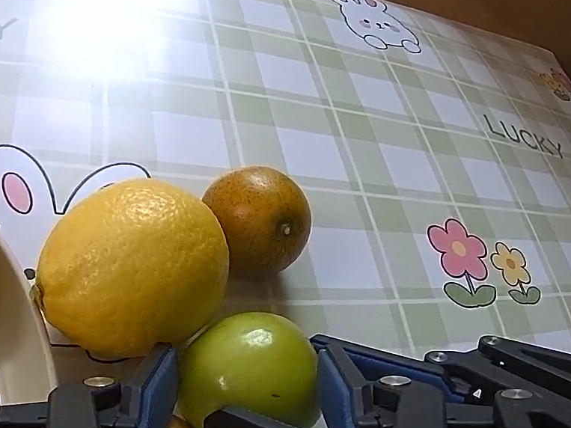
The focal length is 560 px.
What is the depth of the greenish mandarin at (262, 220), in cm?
20.9
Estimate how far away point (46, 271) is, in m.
0.156
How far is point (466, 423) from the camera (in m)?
0.092
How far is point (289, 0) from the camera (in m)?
0.373
